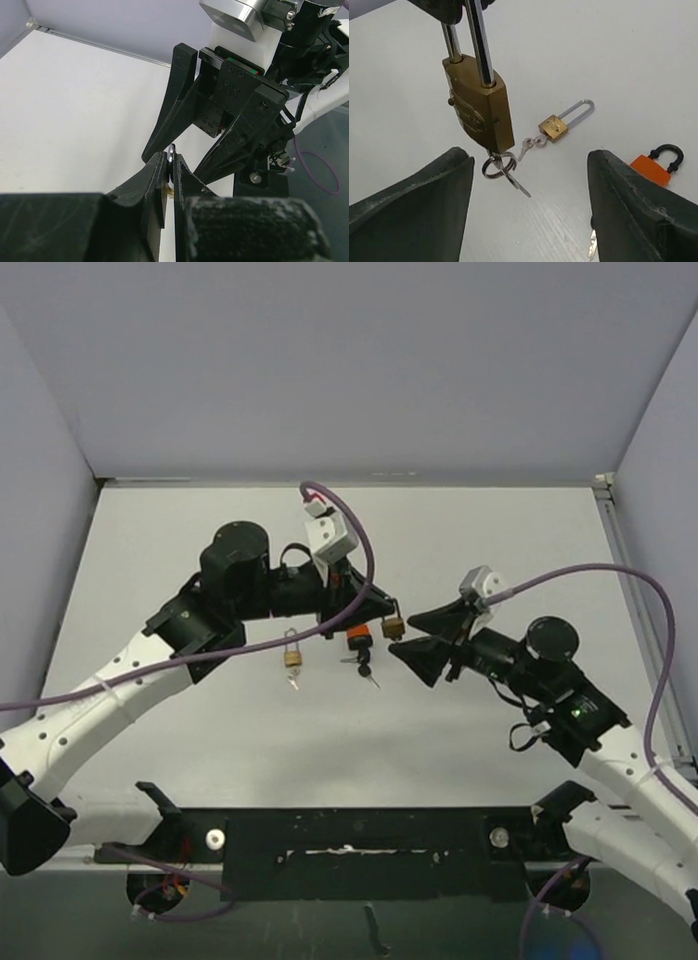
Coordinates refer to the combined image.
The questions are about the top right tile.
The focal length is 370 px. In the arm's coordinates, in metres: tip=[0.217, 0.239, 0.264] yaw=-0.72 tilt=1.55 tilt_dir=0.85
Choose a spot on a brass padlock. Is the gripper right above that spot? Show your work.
Brass padlock: pixel (480, 108)
Where the gripper would land: (529, 154)
Offset right in the image ≈ -0.009 m
Offset up in the image ≈ -0.004 m
Image right, in the arm's axes = (cos(yaw), sin(yaw)) = (cos(-0.72), sin(-0.72)) = (0.752, -0.659)
Image up, in the arm's axes = (-sin(yaw), cos(yaw)) = (0.659, 0.752)
Move = offset right × image right + offset up × image up = -0.009 × (0.752, -0.659) + (-0.004) × (0.659, 0.752) = (-0.009, 0.003) m
Target = tip + move = (0.217, 0.239) + (-0.009, 0.003) = (0.208, 0.242) m
Distance to move = √((-0.009)² + 0.003²) = 0.009 m
Lined up (within 0.02 m)? 0.009 < 0.02, so yes
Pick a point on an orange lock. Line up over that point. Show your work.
Orange lock: pixel (651, 166)
Where the gripper would land: (529, 154)
Offset right in the image ≈ 0.102 m
Offset up in the image ≈ 0.128 m (as if seen from straight overhead; perspective puts the point's pixel below the landing spot)
Image right, in the arm's axes = (cos(yaw), sin(yaw)) = (cos(-0.72), sin(-0.72)) = (0.752, -0.659)
Image up, in the arm's axes = (-sin(yaw), cos(yaw)) = (0.659, 0.752)
Move = offset right × image right + offset up × image up = 0.102 × (0.752, -0.659) + 0.128 × (0.659, 0.752) = (0.161, 0.029) m
Target = tip + move = (0.217, 0.239) + (0.161, 0.029) = (0.378, 0.268) m
Distance to move = √(0.161² + 0.029²) = 0.164 m
Lined up already (within 0.02 m)? 0.164 ≥ 0.02, so no
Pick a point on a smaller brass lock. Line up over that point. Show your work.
Smaller brass lock: pixel (556, 128)
Where the gripper would land: (529, 154)
Offset right in the image ≈ -0.004 m
Offset up in the image ≈ 0.194 m
Image right, in the arm's axes = (cos(yaw), sin(yaw)) = (cos(-0.72), sin(-0.72)) = (0.752, -0.659)
Image up, in the arm's axes = (-sin(yaw), cos(yaw)) = (0.659, 0.752)
Move = offset right × image right + offset up × image up = -0.004 × (0.752, -0.659) + 0.194 × (0.659, 0.752) = (0.125, 0.149) m
Target = tip + move = (0.217, 0.239) + (0.125, 0.149) = (0.342, 0.388) m
Distance to move = √(0.125² + 0.149²) = 0.194 m
Lined up already (within 0.02 m)? 0.194 ≥ 0.02, so no
